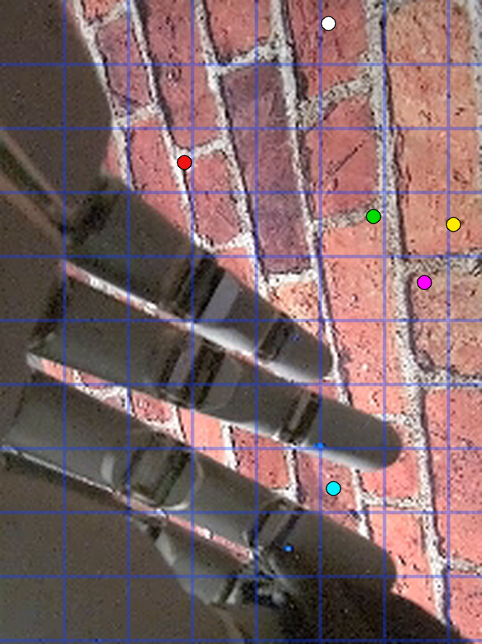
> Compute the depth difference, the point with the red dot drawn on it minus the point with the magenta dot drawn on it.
The depth of the point with the red dot drawn on it minus the depth of the point with the magenta dot drawn on it comes out to 4.2in.
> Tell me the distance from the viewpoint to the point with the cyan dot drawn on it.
The estimated depth of the point with the cyan dot drawn on it from the camera is 23.6in.
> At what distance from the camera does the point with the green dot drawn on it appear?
The estimated depth of the point with the green dot drawn on it from the camera is 20.6in.
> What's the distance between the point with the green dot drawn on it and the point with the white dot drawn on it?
The point with the white dot drawn on it lies at a distance from the point with the green dot drawn on it of about 6.1in.
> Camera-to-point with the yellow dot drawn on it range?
The distance from the camera to the point with the yellow dot drawn on it is 19.4in.
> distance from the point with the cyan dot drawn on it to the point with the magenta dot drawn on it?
The straight-line distance between the point with the cyan dot drawn on it and the point with the magenta dot drawn on it is 9.3in.
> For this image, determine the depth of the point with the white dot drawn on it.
The camera is separated from the point with the white dot drawn on it by 20.5in.
